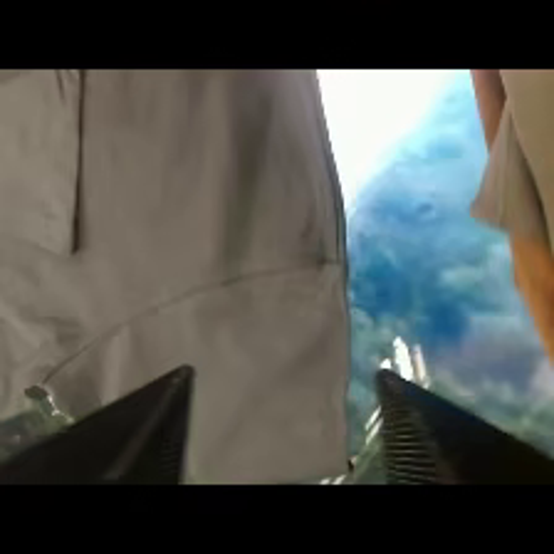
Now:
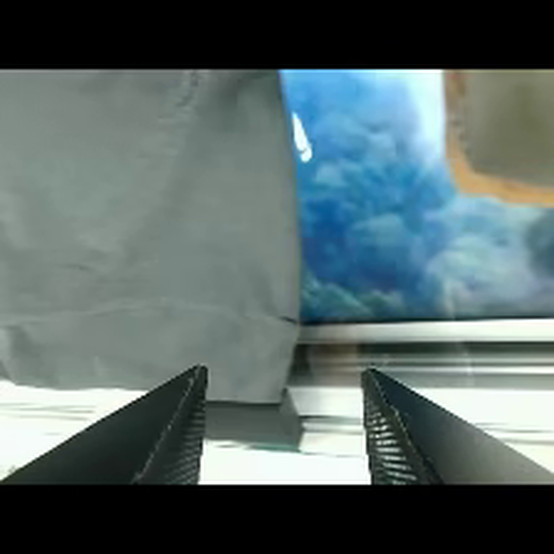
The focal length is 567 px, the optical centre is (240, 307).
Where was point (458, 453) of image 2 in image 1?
on the gripper
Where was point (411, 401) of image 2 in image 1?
on the gripper
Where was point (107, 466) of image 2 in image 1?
on the gripper
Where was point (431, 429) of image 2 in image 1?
on the gripper
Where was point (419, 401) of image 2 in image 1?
on the gripper
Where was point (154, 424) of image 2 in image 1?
on the gripper
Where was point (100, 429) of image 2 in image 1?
on the gripper
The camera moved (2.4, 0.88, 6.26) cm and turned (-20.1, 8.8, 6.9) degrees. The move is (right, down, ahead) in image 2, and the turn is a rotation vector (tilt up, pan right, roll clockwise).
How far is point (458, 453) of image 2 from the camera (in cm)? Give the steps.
In image 1: it moves with the camera, so can't triangulate
Depth ≈ 11.8 cm
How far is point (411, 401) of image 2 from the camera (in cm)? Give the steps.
In image 1: it moves with the camera, so can't triangulate
Depth ≈ 14.7 cm
